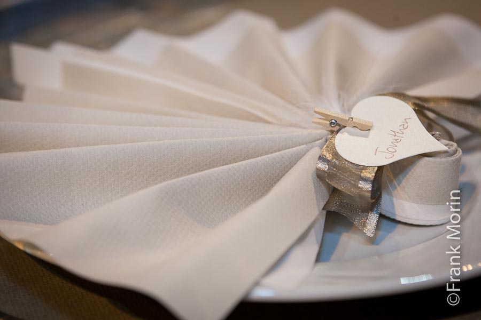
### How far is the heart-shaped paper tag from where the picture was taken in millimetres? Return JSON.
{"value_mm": 280}

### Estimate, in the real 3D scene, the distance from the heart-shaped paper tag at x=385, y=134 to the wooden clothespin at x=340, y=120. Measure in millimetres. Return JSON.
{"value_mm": 20}

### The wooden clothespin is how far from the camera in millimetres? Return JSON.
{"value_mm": 283}

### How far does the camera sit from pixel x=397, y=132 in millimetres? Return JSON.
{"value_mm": 280}

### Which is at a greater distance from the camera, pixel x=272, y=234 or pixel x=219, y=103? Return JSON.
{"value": "pixel x=219, y=103"}

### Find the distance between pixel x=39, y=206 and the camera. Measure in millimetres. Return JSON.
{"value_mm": 284}

